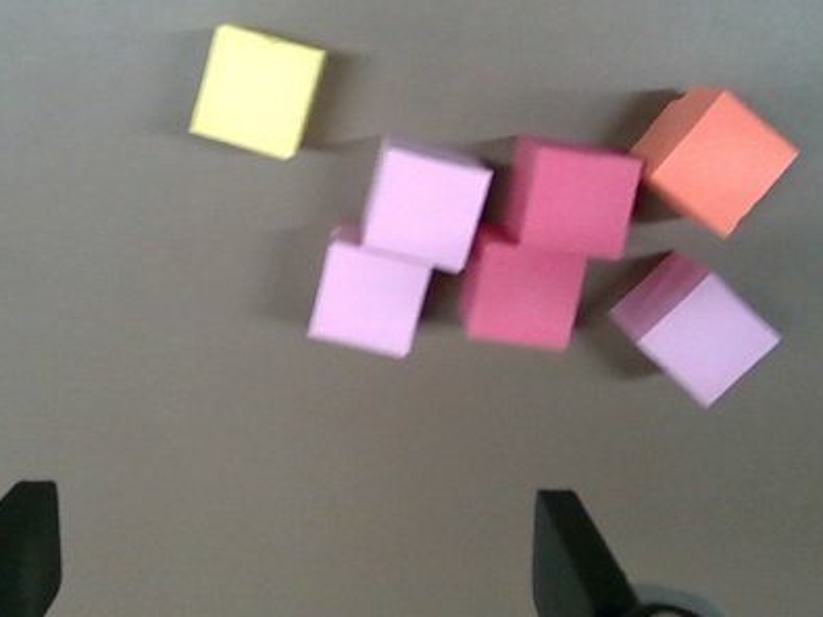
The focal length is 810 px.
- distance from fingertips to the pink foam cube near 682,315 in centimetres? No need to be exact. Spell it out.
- Thirty-eight centimetres.
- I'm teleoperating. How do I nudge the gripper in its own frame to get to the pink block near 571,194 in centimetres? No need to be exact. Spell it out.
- Right by fourteen centimetres, up by five centimetres, forward by thirty-one centimetres.
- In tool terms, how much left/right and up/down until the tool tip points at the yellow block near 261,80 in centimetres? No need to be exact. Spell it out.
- Left by four centimetres, up by twelve centimetres.
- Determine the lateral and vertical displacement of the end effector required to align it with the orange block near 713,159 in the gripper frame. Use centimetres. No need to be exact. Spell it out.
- Right by twenty-two centimetres, up by seven centimetres.
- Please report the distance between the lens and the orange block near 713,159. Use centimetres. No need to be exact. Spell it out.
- Forty-six centimetres.
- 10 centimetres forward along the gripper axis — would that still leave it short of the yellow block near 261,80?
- Yes.
